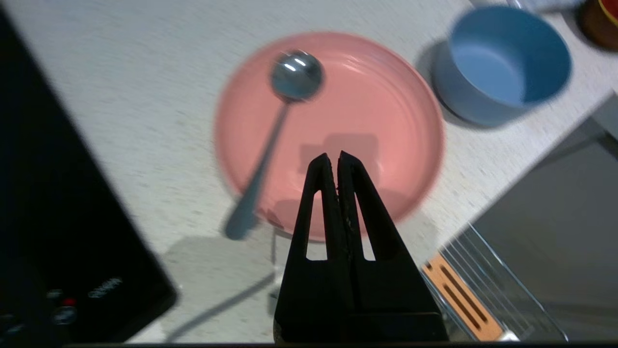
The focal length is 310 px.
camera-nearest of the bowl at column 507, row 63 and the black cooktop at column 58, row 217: The black cooktop
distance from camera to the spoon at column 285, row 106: 0.30 meters
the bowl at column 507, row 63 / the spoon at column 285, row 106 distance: 0.23 meters
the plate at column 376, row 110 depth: 0.30 meters
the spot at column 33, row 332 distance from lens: 0.23 meters
